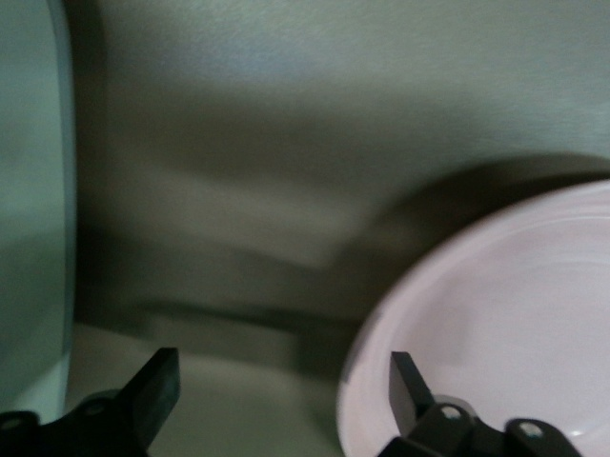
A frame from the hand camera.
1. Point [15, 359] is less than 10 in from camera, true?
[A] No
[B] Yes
[B]
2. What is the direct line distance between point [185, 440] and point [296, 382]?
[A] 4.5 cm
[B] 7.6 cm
[B]
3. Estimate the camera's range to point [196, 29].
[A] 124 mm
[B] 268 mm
[A]
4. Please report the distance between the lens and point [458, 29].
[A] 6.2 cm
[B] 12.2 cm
[B]
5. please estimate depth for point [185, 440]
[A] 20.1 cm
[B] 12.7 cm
[A]
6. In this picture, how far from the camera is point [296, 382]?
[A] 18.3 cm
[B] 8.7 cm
[A]
